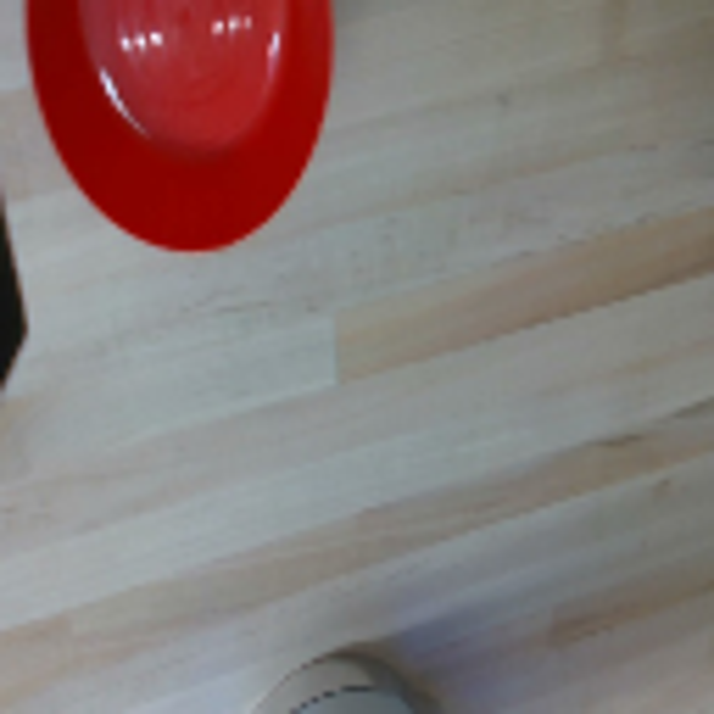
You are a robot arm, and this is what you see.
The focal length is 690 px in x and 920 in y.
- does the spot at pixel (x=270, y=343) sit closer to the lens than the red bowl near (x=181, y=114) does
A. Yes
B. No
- B. No
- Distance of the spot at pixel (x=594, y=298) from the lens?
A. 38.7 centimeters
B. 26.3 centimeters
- A. 38.7 centimeters
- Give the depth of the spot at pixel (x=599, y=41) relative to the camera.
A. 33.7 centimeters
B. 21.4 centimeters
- A. 33.7 centimeters
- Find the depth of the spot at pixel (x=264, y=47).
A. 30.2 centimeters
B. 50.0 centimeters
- A. 30.2 centimeters
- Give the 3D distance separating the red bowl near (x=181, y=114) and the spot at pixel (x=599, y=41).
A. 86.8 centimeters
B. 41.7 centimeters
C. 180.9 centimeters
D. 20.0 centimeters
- D. 20.0 centimeters
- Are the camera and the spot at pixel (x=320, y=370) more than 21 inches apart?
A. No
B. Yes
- A. No
